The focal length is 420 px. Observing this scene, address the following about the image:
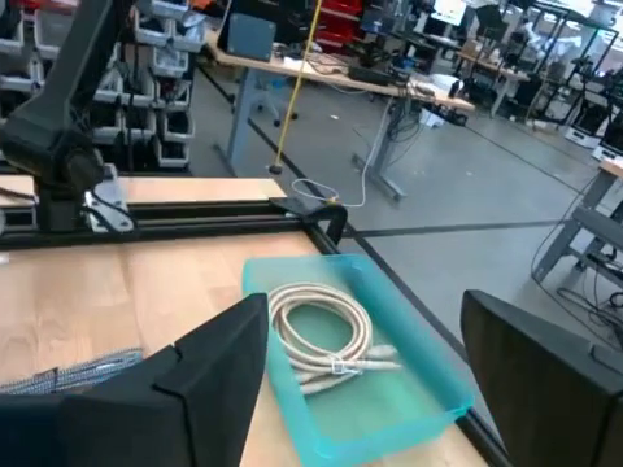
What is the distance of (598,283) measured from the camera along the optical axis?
9.312 ft

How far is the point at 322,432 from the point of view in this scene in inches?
16.59

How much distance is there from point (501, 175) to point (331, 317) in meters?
4.276

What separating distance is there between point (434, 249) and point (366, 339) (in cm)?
223.3

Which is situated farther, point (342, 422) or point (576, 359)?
point (342, 422)

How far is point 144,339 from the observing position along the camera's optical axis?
46.0 cm

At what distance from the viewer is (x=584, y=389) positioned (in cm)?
6.1

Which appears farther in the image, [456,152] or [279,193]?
[456,152]

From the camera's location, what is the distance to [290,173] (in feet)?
9.783

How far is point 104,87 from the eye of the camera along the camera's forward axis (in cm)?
188.0

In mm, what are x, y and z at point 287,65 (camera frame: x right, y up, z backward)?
(-125, 888, -2210)

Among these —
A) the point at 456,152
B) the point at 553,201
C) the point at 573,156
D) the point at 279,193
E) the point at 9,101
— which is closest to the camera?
the point at 279,193

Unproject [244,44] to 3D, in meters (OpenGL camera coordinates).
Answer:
(-0.329, 0.933, -2.070)

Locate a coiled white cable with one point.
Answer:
[327, 331]

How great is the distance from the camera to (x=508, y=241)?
3003 millimetres

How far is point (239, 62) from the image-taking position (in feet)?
6.775

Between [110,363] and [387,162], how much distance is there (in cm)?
296.6

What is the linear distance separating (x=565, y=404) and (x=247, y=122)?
2.772 meters
